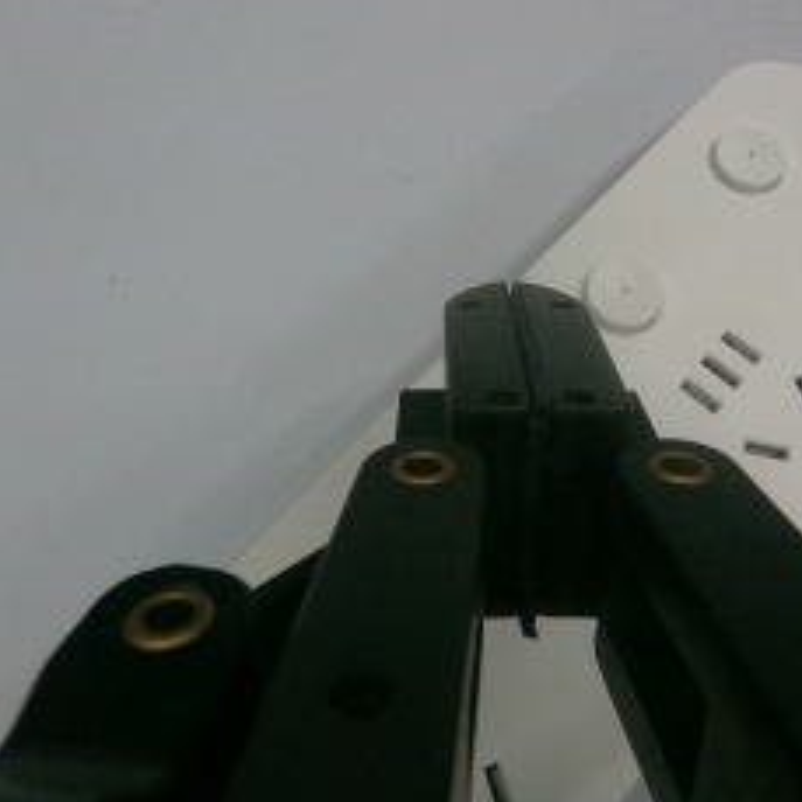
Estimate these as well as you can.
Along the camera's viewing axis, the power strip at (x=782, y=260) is 6 inches out.
